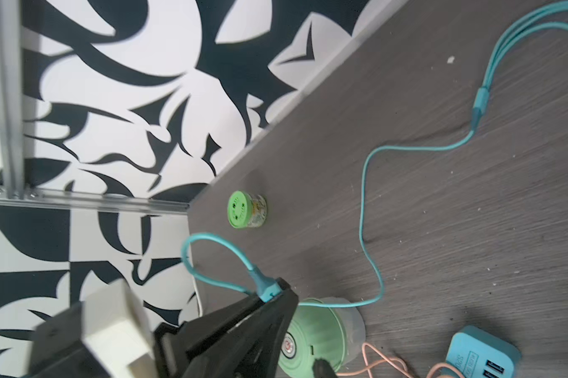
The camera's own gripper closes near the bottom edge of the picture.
Question: Check which is nearer my gripper tips — the blue power strip seen at [484, 357] or the small green-lidded jar seen at [246, 205].
Answer: The blue power strip

